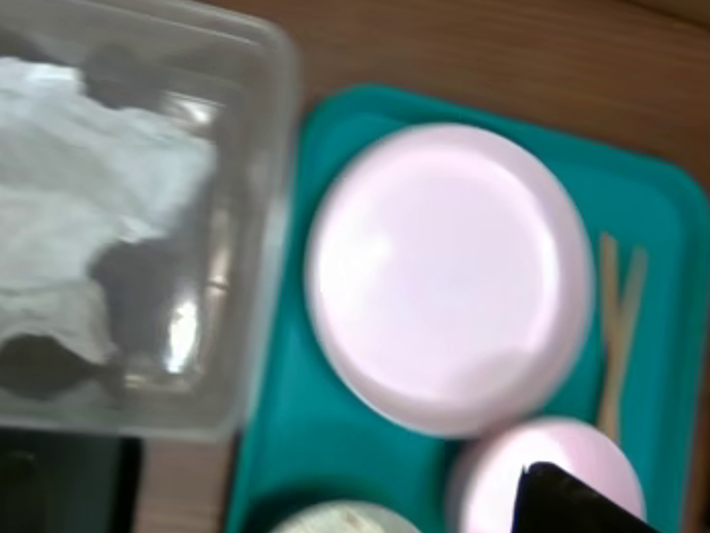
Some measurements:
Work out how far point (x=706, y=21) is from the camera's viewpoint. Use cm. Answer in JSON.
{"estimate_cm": 50.3}
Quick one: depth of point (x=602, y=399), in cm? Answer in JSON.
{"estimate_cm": 46.7}
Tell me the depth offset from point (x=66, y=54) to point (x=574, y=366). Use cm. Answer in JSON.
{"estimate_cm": 12.3}
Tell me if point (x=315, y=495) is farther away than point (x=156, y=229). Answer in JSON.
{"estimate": true}
